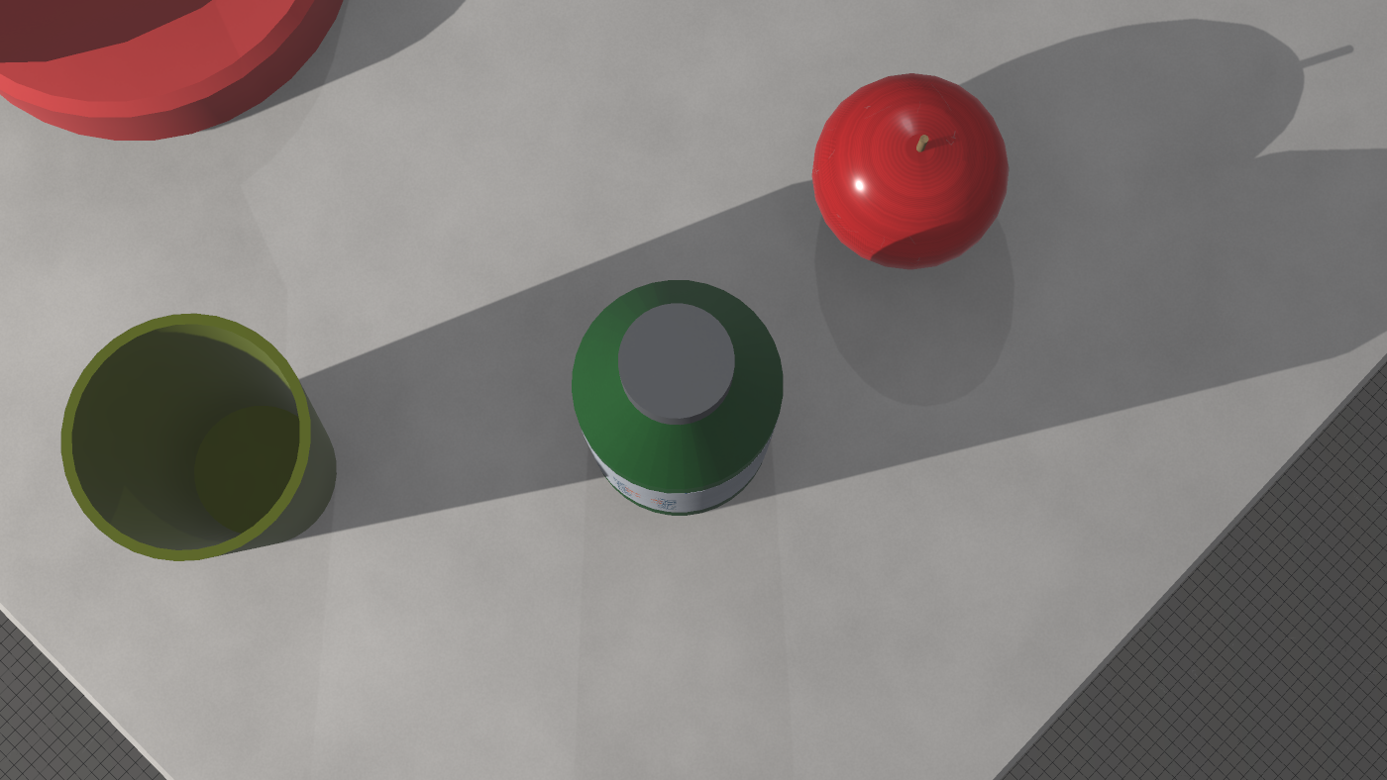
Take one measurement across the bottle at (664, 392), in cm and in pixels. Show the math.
Physical span ≈ 5.8 cm
Edges: (574, 361), (773, 430)
Span in pixels = √((773 - 574)² + (430 - 361)²) = 211 px
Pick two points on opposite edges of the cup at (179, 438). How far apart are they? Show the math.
Physical span ≈ 7.0 cm
Edges: (63, 463), (314, 410)
Span in pixels = √((314 - 63)² + (463 - 410)²) = 257 px
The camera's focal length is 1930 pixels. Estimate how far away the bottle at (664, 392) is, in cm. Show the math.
Distance from the camera = focal length × physical span / span in pixels = 1930 × 5.8 / 211 = 53.1 cm
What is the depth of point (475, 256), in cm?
63.4
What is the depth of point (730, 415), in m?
0.52
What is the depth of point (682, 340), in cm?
49.6
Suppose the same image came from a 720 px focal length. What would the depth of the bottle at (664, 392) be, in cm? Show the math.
Distance from the camera = focal length × physical span / span in pixels = 720 × 5.8 / 211 = 19.8 cm
